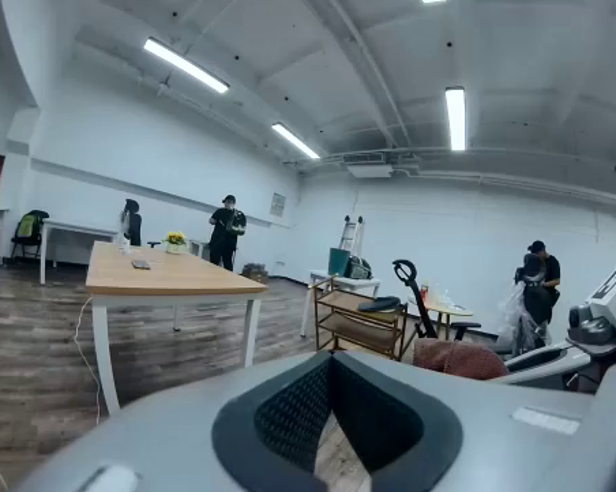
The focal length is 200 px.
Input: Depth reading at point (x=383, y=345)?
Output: It's 4.2 ft away.
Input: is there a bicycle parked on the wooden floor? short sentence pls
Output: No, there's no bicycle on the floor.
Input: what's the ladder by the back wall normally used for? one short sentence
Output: It's used for climbing up to reach high places.
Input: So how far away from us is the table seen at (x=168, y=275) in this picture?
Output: Looks like 2.8 ft.
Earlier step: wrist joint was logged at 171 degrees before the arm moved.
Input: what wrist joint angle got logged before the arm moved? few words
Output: 171 degrees
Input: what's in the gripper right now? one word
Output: Nothing
